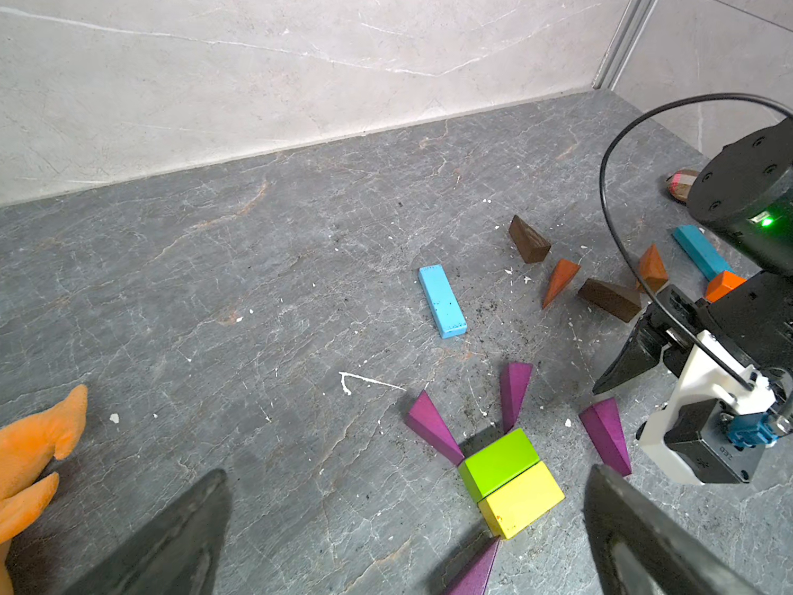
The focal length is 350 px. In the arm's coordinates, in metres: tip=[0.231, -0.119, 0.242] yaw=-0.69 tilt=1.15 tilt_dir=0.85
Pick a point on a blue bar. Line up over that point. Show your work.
Blue bar: pixel (449, 319)
Going straight down, the gripper lands at: (385, 559)
Gap right in the picture ≈ 0.062 m
Gap up in the picture ≈ 0.200 m
Picture right, in the arm's axes = (cos(yaw), sin(yaw)) = (cos(-0.69), sin(-0.69)) = (0.771, -0.637)
Picture up, in the arm's axes = (-sin(yaw), cos(yaw)) = (0.637, 0.771)
Move = gap right × picture right + gap up × picture up = 0.062 × (0.771, -0.637) + 0.200 × (0.637, 0.771) = (0.175, 0.115) m
Goal = tip + move = (0.231, -0.119) + (0.175, 0.115) = (0.406, -0.004) m
Distance to move = √(0.175² + 0.115²) = 0.209 m
Lined up already (within 0.02 m)? 0.209 ≥ 0.02, so no
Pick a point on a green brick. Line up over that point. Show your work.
Green brick: pixel (509, 455)
Going straight down, the gripper lands at: (385, 559)
Gap right in the picture ≈ 0.101 m
Gap up in the picture ≈ 0.066 m
Picture right, in the arm's axes = (cos(yaw), sin(yaw)) = (cos(-0.69), sin(-0.69)) = (0.771, -0.637)
Picture up, in the arm's axes = (-sin(yaw), cos(yaw)) = (0.637, 0.771)
Move = gap right × picture right + gap up × picture up = 0.101 × (0.771, -0.637) + 0.066 × (0.637, 0.771) = (0.120, -0.013) m
Goal = tip + move = (0.231, -0.119) + (0.120, -0.013) = (0.351, -0.132) m
Distance to move = √(0.120² + (-0.013)²) = 0.121 m
Lined up already (within 0.02 m)? 0.121 ≥ 0.02, so no
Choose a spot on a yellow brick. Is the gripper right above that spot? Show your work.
Yellow brick: pixel (520, 502)
Going straight down, the gripper lands at: (385, 559)
Gap right in the picture ≈ 0.104 m
Gap up in the picture ≈ 0.033 m
Picture right, in the arm's axes = (cos(yaw), sin(yaw)) = (cos(-0.69), sin(-0.69)) = (0.771, -0.637)
Picture up, in the arm's axes = (-sin(yaw), cos(yaw)) = (0.637, 0.771)
Move = gap right × picture right + gap up × picture up = 0.104 × (0.771, -0.637) + 0.033 × (0.637, 0.771) = (0.101, -0.041) m
Goal = tip + move = (0.231, -0.119) + (0.101, -0.041) = (0.332, -0.160) m
Distance to move = √(0.101² + (-0.041)²) = 0.109 m
Lined up (within 0.02 m)? 0.109 ≥ 0.02, so no
